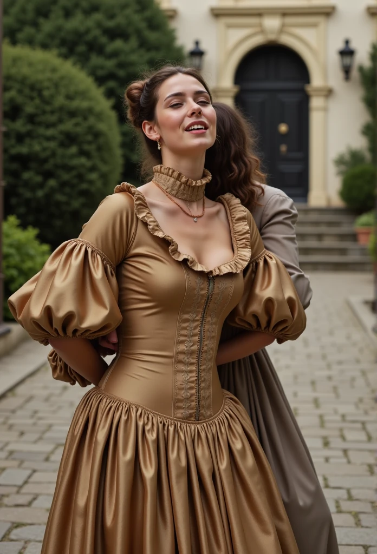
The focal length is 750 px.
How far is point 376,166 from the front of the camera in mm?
14672

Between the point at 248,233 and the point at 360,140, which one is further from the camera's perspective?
the point at 360,140

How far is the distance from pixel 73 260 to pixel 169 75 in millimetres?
641

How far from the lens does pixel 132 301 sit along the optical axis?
2.13 m

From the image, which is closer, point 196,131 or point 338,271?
point 196,131

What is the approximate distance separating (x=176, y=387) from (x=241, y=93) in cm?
1463

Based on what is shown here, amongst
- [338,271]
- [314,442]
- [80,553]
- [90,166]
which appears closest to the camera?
[80,553]

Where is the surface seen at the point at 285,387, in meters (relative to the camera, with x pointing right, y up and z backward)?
(0.75, -0.86, -5.82)

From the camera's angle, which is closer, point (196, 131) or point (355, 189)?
point (196, 131)

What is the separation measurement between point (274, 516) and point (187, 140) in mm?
1161

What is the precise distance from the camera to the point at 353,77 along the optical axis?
15.6m

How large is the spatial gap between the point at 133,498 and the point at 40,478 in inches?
80.6

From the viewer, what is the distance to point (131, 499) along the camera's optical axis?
2043 millimetres

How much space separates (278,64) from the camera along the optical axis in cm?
1596

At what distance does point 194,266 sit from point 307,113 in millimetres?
14593

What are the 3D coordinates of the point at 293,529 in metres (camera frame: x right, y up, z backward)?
(0.34, -0.82, -2.44)

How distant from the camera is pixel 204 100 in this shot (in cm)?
222

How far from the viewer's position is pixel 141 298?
211 cm

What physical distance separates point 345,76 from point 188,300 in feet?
47.2

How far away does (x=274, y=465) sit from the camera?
2488mm

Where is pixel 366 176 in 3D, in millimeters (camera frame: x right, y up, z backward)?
(3460, 1958, -14570)

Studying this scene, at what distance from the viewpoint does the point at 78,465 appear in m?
2.16

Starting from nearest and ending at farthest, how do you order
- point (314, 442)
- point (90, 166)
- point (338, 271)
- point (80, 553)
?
point (80, 553)
point (314, 442)
point (90, 166)
point (338, 271)
